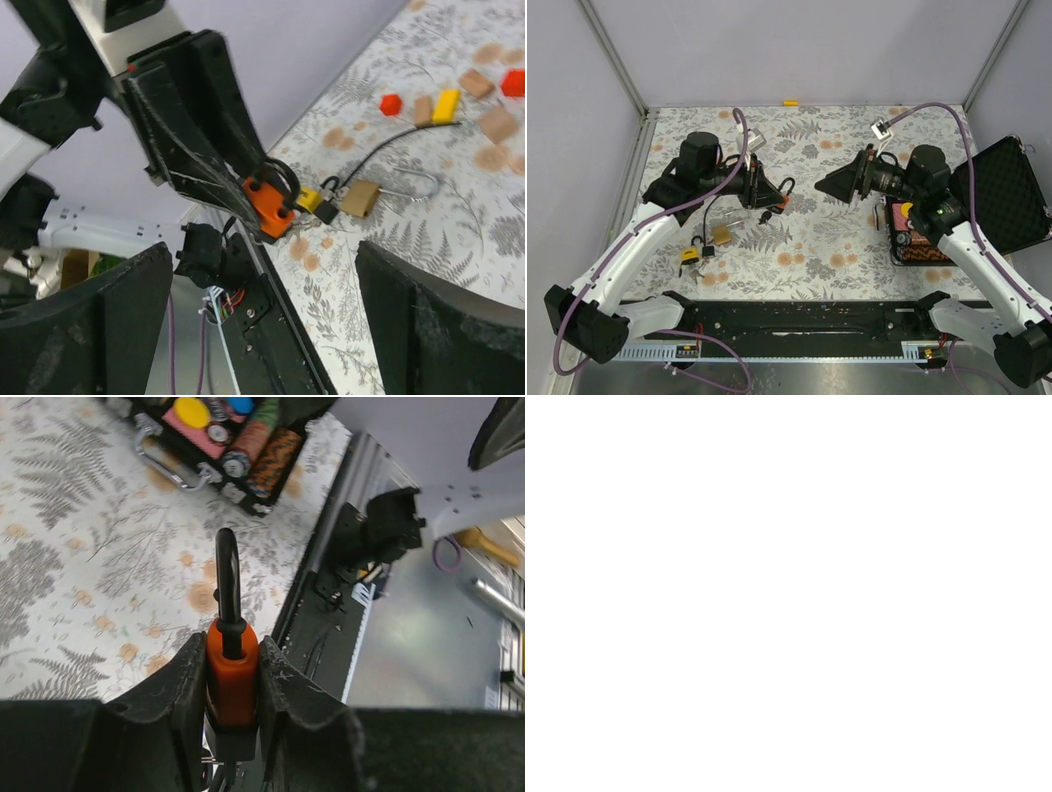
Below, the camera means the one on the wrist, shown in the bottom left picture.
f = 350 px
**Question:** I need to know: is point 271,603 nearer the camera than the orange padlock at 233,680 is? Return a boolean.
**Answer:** False

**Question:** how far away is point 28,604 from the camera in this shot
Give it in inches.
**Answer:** Point 28,604 sits about 13.4 inches away.

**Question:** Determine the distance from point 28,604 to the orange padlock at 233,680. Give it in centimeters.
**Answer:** Estimated: 31.8 centimeters.

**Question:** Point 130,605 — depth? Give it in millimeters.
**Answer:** Roughly 396 millimeters from the viewpoint.

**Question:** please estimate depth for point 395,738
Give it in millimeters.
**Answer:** It's about 33 millimeters away.

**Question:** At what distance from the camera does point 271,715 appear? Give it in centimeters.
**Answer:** Depth: 8.8 centimeters.

